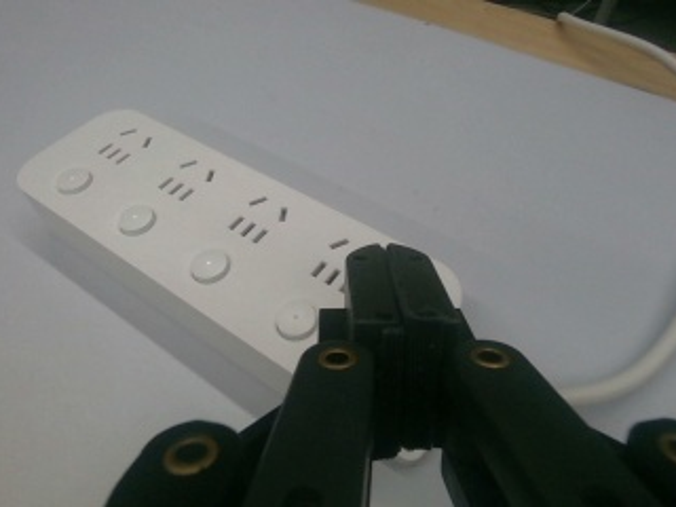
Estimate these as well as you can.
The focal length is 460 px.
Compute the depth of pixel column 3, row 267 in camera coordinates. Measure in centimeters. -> Approx. 21.9cm
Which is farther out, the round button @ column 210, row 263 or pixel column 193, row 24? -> Pixel column 193, row 24
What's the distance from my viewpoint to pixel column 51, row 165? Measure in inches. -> Approx. 8.5in
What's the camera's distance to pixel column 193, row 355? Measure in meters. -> Approx. 0.192m
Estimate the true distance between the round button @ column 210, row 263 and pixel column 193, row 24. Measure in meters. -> Approx. 0.262m
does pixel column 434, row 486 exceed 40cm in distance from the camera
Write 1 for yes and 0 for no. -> 0
